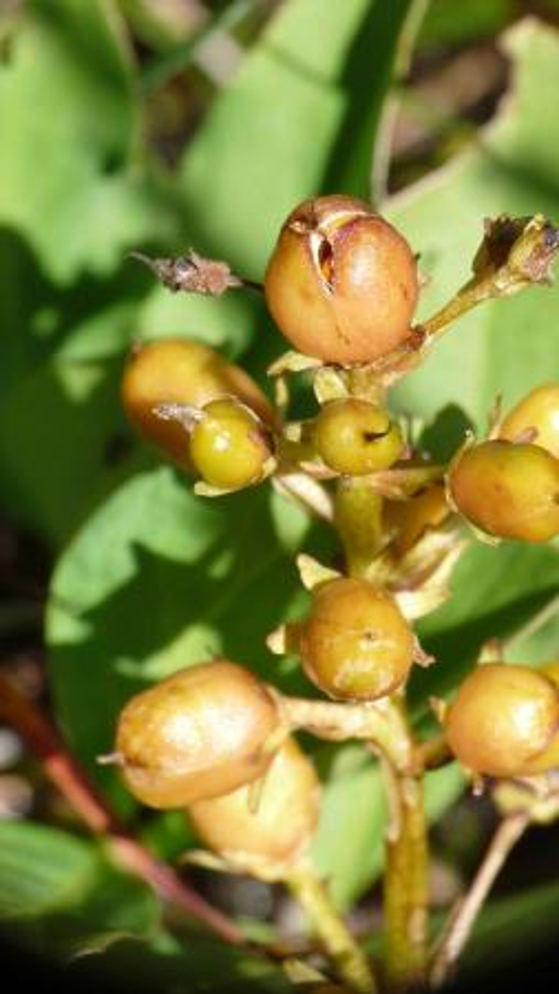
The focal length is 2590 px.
How do the green leaf @ <166, 595> and the orange-brown seed capsule @ <341, 281> compare, which is closer to the camera?
Options: the green leaf | the orange-brown seed capsule
Answer: the orange-brown seed capsule
Compare the spot at pixel <549, 743> with the spot at pixel <359, 107>: which one is closer to the camera?
Options: the spot at pixel <359, 107> | the spot at pixel <549, 743>
Answer: the spot at pixel <549, 743>
What's the distance to the fruit stalk @ <405, 880> from the camera position?
Options: 0.036 metres | 0.152 metres | 0.017 metres | 0.074 metres
Answer: 0.152 metres
Work out how far the spot at pixel <111, 800> is from the camera's viewpoint.
Options: 0.179 metres | 0.083 metres
Answer: 0.179 metres
The spot at pixel <480, 577> is how far from the camera?
Options: 0.275 metres | 0.158 metres | 0.476 metres | 0.827 metres
Answer: 0.158 metres
Now find how far the green leaf @ <166, 595> is from the fruit stalk @ <405, 880>.
Options: 0.027 metres | 0.013 metres
Answer: 0.027 metres
Straight-line distance, the spot at pixel <549, 743> to the orange-brown seed capsule @ <341, 281>?
Options: 0.030 metres | 0.020 metres | 0.046 metres
Answer: 0.030 metres
